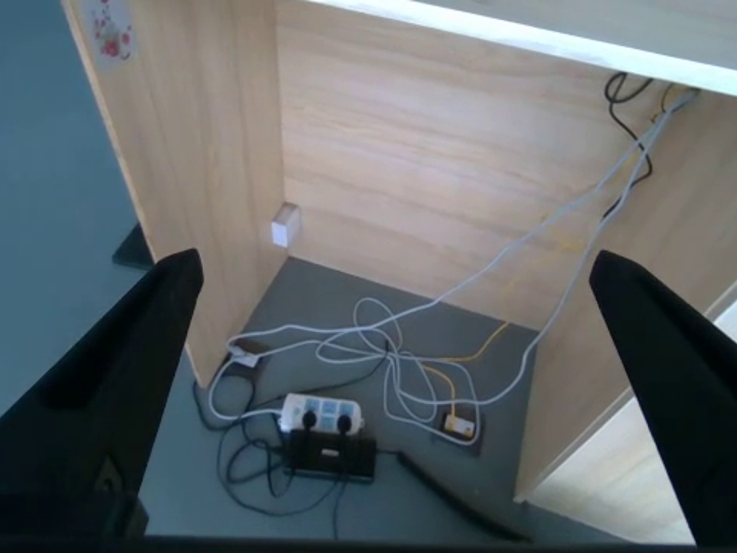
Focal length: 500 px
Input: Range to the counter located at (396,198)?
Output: It's 1150 mm away.
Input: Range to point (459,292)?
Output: It's 1302 mm away.
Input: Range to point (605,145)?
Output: It's 915 mm away.
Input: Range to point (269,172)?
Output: It's 1110 mm away.
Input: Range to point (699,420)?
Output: It's 91 mm away.
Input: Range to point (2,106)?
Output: It's 1687 mm away.
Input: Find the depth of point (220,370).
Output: Its depth is about 1174 mm.
